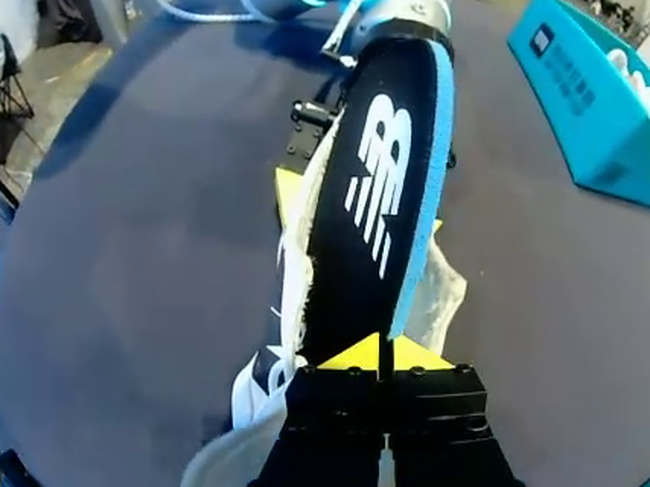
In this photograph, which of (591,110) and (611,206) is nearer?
(591,110)

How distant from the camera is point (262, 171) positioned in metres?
0.266

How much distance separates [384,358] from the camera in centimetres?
9.9

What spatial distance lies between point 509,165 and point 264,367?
1.034 ft

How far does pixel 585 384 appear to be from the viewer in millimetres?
204

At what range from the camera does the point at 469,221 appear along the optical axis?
10.51 inches

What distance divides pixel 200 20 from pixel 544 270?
544 millimetres

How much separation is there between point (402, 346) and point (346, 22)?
28.7 centimetres

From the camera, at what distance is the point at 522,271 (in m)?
0.251

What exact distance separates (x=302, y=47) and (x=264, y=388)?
0.373 meters

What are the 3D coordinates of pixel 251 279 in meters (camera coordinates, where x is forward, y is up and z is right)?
(0.227, -0.026, -0.053)

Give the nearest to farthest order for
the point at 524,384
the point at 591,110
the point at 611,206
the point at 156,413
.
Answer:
the point at 156,413 → the point at 524,384 → the point at 591,110 → the point at 611,206

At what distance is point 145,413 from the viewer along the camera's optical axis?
0.580 ft

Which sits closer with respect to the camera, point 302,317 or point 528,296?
point 302,317

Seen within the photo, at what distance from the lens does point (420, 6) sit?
0.778ft

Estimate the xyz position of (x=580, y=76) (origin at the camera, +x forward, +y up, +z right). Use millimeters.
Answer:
(280, 222, 331)

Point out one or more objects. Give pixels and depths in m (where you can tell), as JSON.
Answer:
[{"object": "shoe", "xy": [267, 382], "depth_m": 0.183}, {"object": "insole", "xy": [376, 194]}]

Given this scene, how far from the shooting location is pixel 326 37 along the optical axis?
369 millimetres
